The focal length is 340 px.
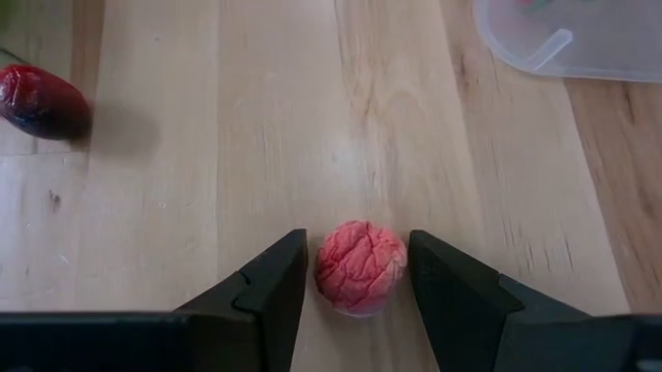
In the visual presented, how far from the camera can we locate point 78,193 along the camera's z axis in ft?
0.342

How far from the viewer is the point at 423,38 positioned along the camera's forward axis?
0.125 metres

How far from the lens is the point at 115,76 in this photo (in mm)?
114

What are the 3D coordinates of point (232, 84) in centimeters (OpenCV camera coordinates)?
(-3.5, -3.7, 11.6)

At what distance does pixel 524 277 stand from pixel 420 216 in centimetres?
3.8

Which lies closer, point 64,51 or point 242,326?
point 242,326

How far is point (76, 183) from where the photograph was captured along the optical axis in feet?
0.344

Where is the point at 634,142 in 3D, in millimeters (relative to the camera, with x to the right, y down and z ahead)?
(108, -17, 119)

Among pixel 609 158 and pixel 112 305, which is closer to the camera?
pixel 112 305

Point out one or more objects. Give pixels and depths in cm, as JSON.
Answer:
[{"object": "dark red cherry", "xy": [43, 100], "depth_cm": 9.9}]

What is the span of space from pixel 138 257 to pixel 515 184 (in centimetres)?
12.3

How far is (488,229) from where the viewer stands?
10.8 centimetres

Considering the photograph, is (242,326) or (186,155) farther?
(186,155)

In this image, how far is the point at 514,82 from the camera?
122mm

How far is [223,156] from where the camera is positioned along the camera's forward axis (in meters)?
0.110

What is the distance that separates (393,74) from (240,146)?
0.060 meters

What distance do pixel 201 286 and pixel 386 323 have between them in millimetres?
56

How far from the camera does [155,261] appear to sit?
0.100m
